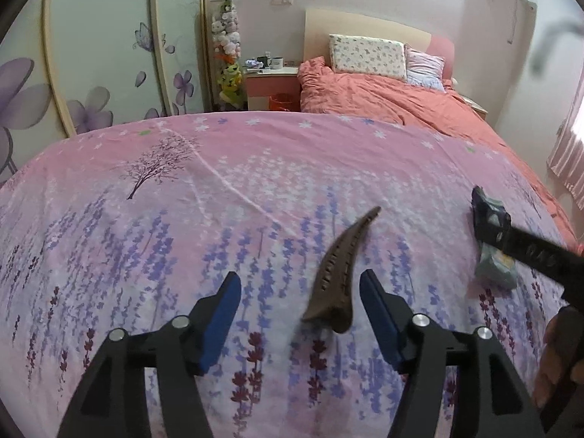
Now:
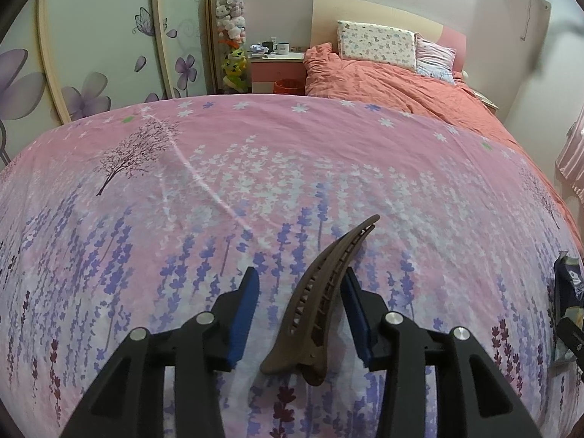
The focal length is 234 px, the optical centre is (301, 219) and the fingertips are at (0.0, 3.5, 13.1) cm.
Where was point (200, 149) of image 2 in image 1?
[223, 159]
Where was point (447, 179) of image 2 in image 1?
[433, 179]
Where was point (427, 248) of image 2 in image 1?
[418, 232]
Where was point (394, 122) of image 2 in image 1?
[387, 134]
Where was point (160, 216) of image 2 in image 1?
[197, 215]
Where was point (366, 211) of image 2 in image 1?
[367, 206]
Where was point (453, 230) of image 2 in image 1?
[440, 219]
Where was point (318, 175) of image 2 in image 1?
[327, 179]
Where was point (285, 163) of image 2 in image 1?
[300, 171]
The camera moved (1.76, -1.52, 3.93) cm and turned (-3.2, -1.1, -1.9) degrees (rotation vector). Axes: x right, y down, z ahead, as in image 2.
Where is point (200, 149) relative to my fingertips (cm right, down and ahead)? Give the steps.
Same point in image 1: (223, 159)
Lens distortion: too large to triangulate
Depth ≈ 20.2 cm
Right of the camera ≈ -9.6 cm
Down from the camera ≈ -6.7 cm
Offset = (right, down, depth) − fingertips = (-9.6, -6.7, 20.2) − (0.0, 3.5, 13.1) = (-9.6, -10.2, 7.1) cm
Between the fingers? no
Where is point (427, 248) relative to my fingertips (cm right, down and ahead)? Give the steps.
Same point in image 1: (418, 232)
Lens distortion: noticeable, but triangulation still works here
Corrected for the turn = (418, 232) rotated by (3.2, 1.1, 1.9) degrees = (423, 223)
Disparity in y = 223 − 248 = -25 px
Pixels from centre = 223 − 219 = 4 px
Depth = (focal length × move down − pixels from centre × move ahead) / disparity = (234 × (-1.52) − 4 × 3.93) / (-25) = (-355.68 − 15.72) / (-25) = -371.4 / (-25) = 14.9 cm
Right of the camera ≈ 9.0 cm
Down from the camera ≈ 2.0 cm
Offset = (right, down, depth) − fingertips = (9.0, 2.0, 14.9) − (0.0, 3.5, 13.1) = (9.0, -1.5, 1.8) cm
Between the fingers? no
